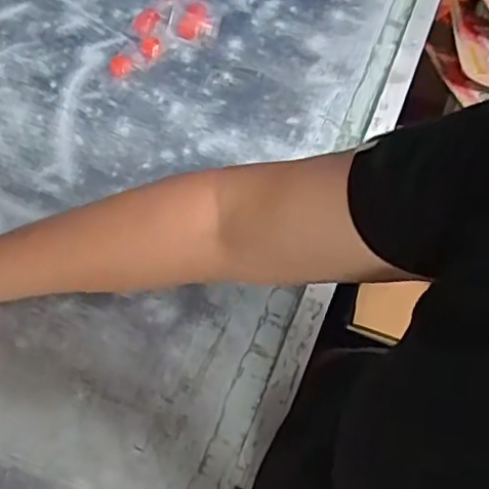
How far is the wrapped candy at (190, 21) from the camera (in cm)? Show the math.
Endpoints: (169, 21), (218, 21)
True size ≈ 5.3 cm
Apparent size = 218 - 169 = 49 px
Focal length ≈ 620 px
Distance = focal length * true size / apparent size = 620 * 5.3 / 49 = 67.1 cm
